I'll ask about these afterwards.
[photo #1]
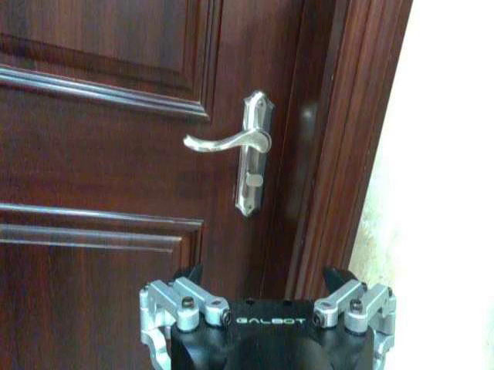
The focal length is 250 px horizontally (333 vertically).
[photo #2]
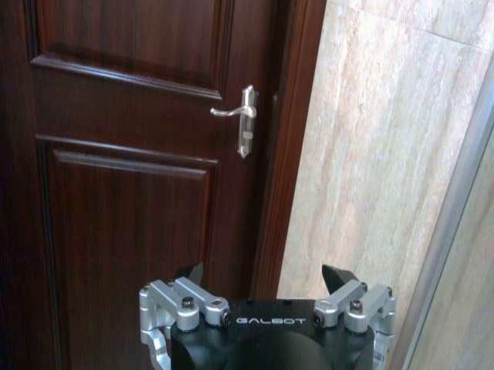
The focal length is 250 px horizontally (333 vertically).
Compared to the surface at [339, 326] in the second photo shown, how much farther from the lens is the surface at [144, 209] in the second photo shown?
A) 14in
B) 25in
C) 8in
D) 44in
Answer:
B) 25in
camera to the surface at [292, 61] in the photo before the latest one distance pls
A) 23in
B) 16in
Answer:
B) 16in
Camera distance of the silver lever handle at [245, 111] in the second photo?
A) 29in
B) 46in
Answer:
A) 29in
